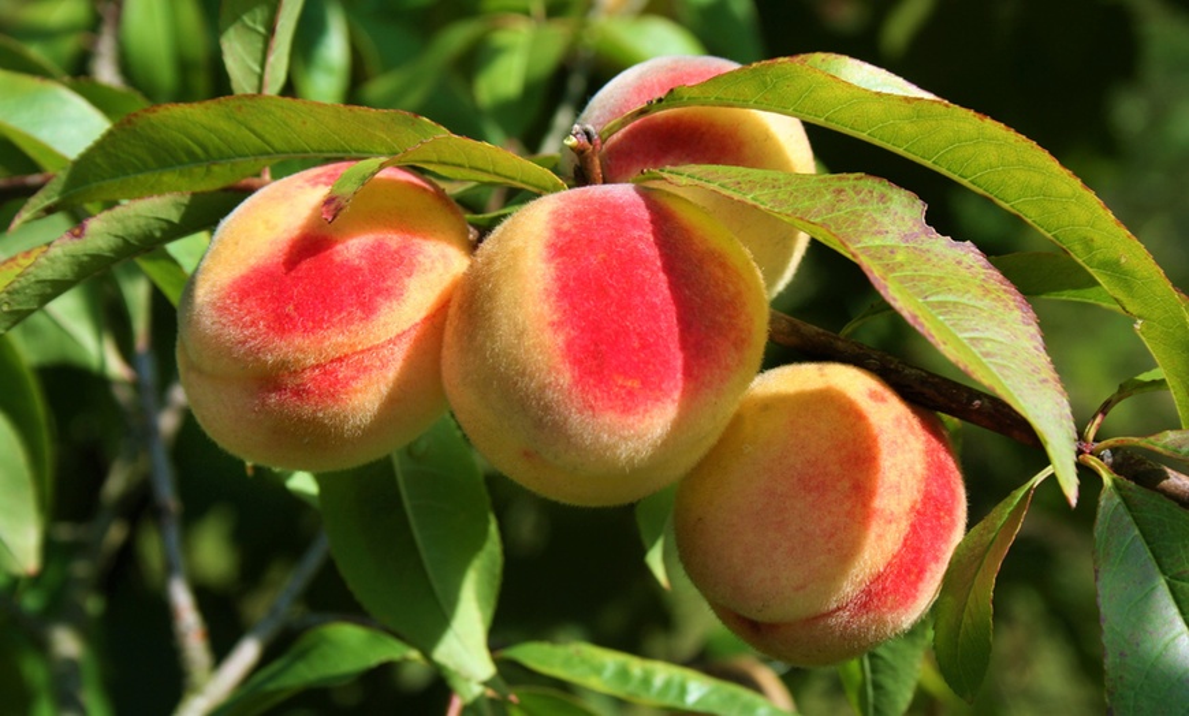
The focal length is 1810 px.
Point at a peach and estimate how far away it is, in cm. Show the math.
Pixel: (602, 340)
Edges: (484, 455), (722, 226)
Size in pixels = √((722 - 484)² + (455 - 226)²) = 330 px
True size ≈ 6.0 cm
Depth = focal length × true size / size in pixels = 1810 × 6.0 / 330 = 32.9 cm
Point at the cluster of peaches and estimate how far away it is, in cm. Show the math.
Pixel: (588, 364)
Edges: (216, 232), (960, 500)
Size in pixels = √((960 - 216)² + (500 - 232)²) = 791 px
True size ≈ 15.1 cm
Depth = focal length × true size / size in pixels = 1810 × 15.1 / 791 = 34.6 cm
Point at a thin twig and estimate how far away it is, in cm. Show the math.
Pixel: (171, 532)
Edges: (138, 340), (198, 687)
Size in pixels = √((198 - 138)² + (687 - 340)²) = 352 px
True size ≈ 10.5 cm
Depth = focal length × true size / size in pixels = 1810 × 10.5 / 352 = 54.0 cm
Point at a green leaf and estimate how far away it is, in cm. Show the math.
Pixel: (224, 148)
Edges: (28, 201), (442, 127)
Size in pixels = √((442 - 28)² + (201 - 127)²) = 421 px
True size ≈ 8.2 cm
Depth = focal length × true size / size in pixels = 1810 × 8.2 / 421 = 35.3 cm
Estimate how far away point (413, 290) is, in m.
0.35
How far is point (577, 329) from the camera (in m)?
0.32
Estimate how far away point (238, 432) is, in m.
0.35
